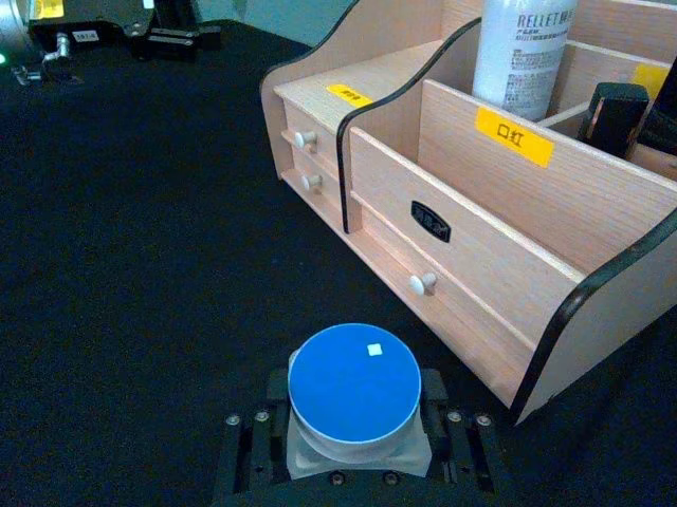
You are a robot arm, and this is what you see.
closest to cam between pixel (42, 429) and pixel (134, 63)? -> pixel (42, 429)
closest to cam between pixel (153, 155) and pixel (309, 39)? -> pixel (153, 155)
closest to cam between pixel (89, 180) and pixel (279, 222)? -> pixel (279, 222)
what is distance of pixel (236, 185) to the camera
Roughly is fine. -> 38cm
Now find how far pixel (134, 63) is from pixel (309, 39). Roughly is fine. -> 28cm
